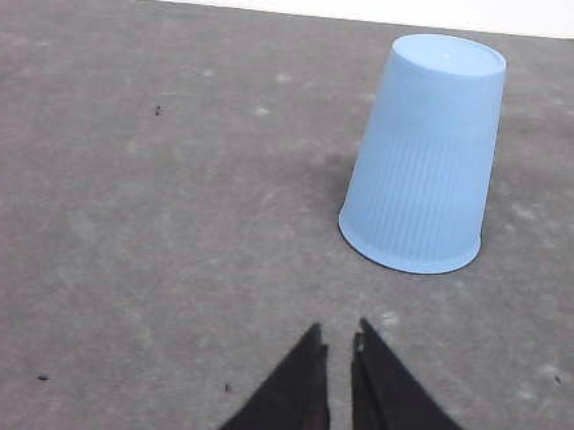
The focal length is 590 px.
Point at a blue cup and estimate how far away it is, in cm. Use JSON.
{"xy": [411, 213], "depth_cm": 31.1}
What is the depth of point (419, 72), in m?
0.280
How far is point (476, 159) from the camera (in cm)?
30.2
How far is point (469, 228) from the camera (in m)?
0.327
